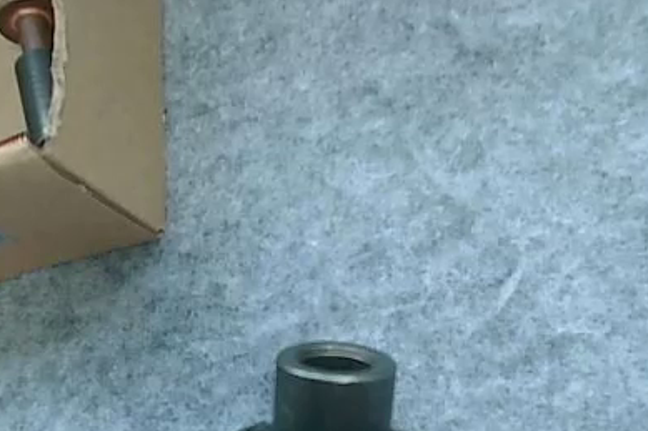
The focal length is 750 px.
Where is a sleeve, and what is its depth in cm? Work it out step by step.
Pixel: (337, 396)
Opposite edges: (273, 405), (392, 415)
Size in pixels = sqrt((392 - 273)^2 + (415 - 405)^2) = 119 px
Physical size ≈ 1.8 cm
Depth = focal length * physical size / size in pixels = 750 * 1.8 / 119 = 11.3 cm
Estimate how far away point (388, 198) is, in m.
0.19
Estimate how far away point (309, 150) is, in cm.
20.3
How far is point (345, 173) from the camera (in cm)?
19.7
